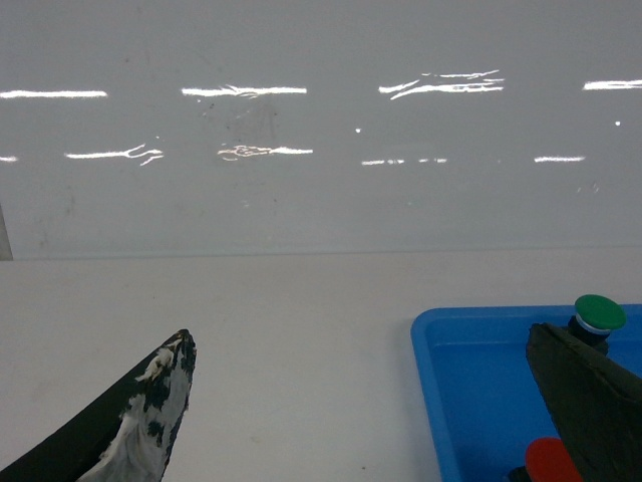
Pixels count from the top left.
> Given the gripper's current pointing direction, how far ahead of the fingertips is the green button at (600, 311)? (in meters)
~0.194 meters.
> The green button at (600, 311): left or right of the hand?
Right.
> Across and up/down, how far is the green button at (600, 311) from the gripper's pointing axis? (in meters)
0.225 meters right, 0.153 meters down.
